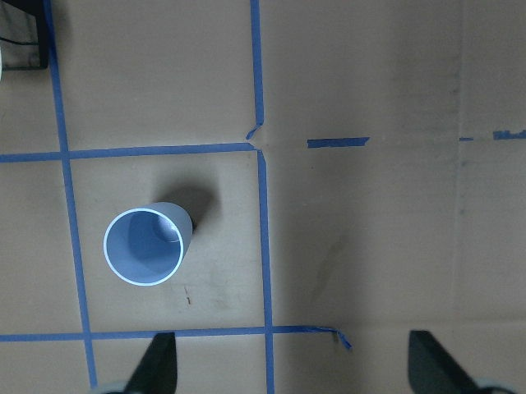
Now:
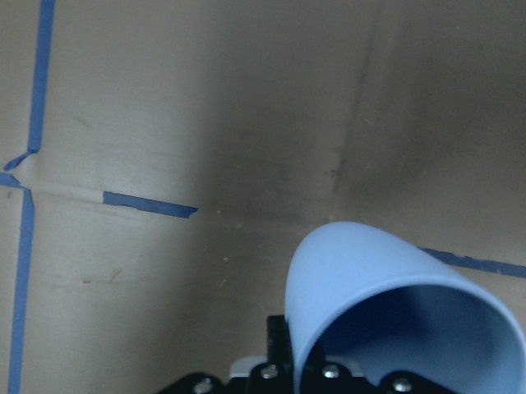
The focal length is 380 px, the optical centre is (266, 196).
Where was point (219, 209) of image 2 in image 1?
[384, 134]
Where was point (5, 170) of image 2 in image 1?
[246, 139]
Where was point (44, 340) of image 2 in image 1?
[282, 250]
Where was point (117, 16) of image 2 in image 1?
[300, 26]
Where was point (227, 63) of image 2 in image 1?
[372, 38]
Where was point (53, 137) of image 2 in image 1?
[271, 112]
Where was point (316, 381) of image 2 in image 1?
on the gripper
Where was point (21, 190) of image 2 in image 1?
[256, 151]
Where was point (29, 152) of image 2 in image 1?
[257, 125]
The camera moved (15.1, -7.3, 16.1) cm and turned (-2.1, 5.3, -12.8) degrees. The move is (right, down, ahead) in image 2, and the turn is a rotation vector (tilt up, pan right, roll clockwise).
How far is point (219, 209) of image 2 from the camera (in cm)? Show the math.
Match in image 1: (384, 134)
Lens distortion: small
Corrected for the turn = (384, 134) rotated by (2.1, -5.3, 12.8) degrees = (359, 145)
Shift in x = 359 − 219 = 140 px
Pixels from centre = 359 − 266 = 93 px
Depth = (focal length × move right − pixels from centre × move ahead) ÷ shift = (380 × 15.1 − 93 × 16.1) ÷ 140 = (5738 − 1497.3) ÷ 140 = 4240.7 ÷ 140 = 30.3 cm
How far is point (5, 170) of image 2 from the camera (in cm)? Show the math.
Match in image 1: (246, 139)
Lens distortion: small
Corrected for the turn = (246, 139) rotated by (2.1, -5.3, 12.8) degrees = (225, 117)
Shift in x = 225 − 5 = 220 px
Pixels from centre = 225 − 266 = -41 px
Depth = (focal length × move right − pixels from centre × move ahead) ÷ shift = (380 × 15.1 − (-41) × 16.1) ÷ 220 = (5738 − (-660.1)) ÷ 220 = 6398.1 ÷ 220 = 29.1 cm
